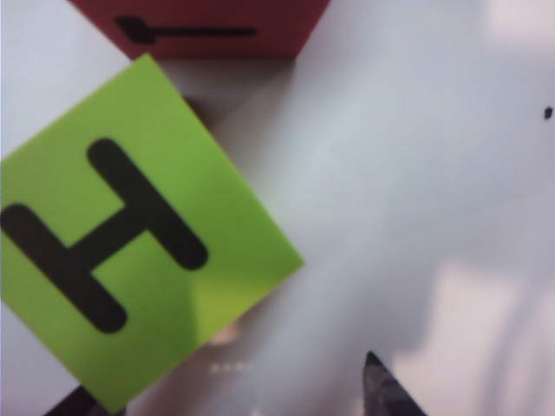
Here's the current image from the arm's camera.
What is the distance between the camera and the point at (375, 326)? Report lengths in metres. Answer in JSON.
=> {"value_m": 0.140}
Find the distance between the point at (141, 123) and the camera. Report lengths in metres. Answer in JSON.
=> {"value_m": 0.070}
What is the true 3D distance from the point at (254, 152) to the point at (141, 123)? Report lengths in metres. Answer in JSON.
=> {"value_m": 0.058}
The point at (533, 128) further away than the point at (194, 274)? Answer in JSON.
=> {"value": true}
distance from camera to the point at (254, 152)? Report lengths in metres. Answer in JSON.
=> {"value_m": 0.126}
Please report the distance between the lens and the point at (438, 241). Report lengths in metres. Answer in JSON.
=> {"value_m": 0.138}
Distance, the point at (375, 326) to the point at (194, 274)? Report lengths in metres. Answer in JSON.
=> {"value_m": 0.086}
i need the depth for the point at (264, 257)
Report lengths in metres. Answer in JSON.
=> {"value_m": 0.078}
